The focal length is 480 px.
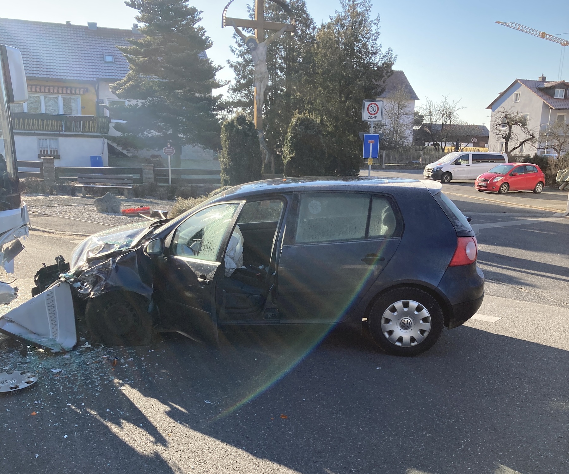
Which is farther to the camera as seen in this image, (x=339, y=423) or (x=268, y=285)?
(x=268, y=285)

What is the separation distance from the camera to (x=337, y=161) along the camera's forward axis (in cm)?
1570

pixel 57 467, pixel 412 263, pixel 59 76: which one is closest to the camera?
pixel 57 467

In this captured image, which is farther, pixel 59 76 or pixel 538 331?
pixel 59 76

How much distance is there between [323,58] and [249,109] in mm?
16892

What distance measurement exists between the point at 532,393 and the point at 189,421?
8.85 feet

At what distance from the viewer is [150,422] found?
335 cm

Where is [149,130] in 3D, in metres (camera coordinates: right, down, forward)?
(-7.77, -6.15, 27.66)

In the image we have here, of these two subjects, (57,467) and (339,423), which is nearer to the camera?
(57,467)

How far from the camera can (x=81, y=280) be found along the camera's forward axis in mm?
4527

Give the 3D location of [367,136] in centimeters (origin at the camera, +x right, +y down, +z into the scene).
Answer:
(209, -252, 1206)

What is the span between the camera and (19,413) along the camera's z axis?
3.44 m

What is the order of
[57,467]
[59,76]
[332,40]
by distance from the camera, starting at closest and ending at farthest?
[57,467] → [332,40] → [59,76]

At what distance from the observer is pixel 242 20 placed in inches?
519

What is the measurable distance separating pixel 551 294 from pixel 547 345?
256cm

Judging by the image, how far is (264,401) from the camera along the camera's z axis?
3.68 metres

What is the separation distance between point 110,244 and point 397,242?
288 cm

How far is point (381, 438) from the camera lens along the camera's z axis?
3.20 meters

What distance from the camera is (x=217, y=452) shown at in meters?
3.03

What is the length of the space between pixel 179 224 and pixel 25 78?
2.15 metres

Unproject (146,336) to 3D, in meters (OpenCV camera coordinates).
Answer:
(-1.30, 0.94, 4.54)

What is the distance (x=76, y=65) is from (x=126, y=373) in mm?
33665

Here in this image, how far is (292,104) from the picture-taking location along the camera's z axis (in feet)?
95.6
